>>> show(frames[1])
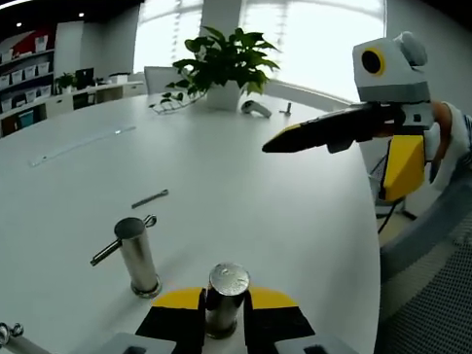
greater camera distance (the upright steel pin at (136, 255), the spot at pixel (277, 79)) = The spot at pixel (277, 79)
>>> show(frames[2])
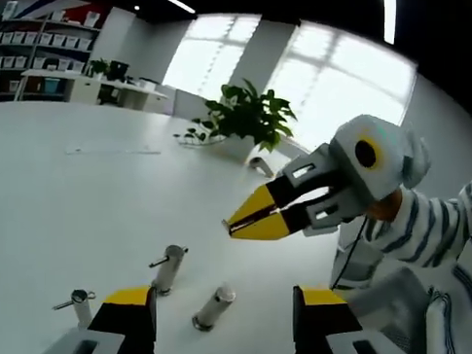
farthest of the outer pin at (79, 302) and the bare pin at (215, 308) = The bare pin
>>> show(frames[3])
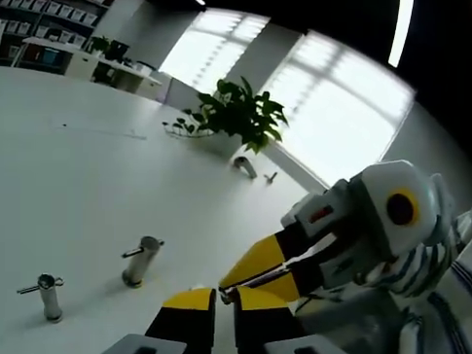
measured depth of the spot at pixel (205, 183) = 0.541 metres
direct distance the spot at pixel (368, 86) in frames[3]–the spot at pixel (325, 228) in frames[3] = 2.699 metres
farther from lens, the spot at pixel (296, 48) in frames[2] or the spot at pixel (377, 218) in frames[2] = The spot at pixel (296, 48) in frames[2]
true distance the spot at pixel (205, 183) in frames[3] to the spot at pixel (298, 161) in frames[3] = 2.013 metres
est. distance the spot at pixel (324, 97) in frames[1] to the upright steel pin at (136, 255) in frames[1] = 2.320 metres
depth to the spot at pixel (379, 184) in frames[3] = 0.124 metres
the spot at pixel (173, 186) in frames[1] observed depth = 0.265 metres
